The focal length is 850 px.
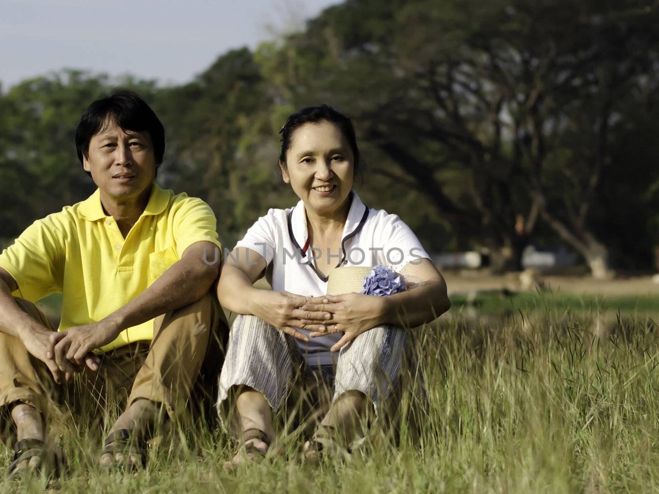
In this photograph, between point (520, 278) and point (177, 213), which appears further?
point (520, 278)

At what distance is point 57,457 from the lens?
7.83 feet

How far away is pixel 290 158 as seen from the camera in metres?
3.04

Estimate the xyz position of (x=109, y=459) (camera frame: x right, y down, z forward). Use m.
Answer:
(-0.61, 0.59, 2.36)

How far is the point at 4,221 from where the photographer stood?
3090cm

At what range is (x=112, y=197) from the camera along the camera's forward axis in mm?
3118

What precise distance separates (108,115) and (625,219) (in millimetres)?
25765

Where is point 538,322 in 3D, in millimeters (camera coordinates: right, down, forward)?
(814, 292, 3336)

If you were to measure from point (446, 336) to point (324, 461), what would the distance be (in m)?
1.42

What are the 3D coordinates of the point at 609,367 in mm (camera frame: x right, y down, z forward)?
(990, 428, 3038)

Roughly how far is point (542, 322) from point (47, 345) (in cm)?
190

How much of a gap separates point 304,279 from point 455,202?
31.5 m

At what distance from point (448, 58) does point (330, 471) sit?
70.5 ft

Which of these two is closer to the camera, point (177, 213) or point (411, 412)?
point (411, 412)

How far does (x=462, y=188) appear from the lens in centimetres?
3323

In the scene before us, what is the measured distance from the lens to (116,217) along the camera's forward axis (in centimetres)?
319

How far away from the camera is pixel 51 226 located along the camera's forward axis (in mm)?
3137

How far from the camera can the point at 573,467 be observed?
2278mm

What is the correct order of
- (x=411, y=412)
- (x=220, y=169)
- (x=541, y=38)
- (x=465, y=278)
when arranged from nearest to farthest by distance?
(x=411, y=412), (x=541, y=38), (x=465, y=278), (x=220, y=169)

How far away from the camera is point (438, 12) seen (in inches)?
868

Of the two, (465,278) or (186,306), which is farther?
(465,278)

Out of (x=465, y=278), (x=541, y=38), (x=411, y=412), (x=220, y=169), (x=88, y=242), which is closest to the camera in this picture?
(x=411, y=412)

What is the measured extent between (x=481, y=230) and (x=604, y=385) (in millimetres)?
24614
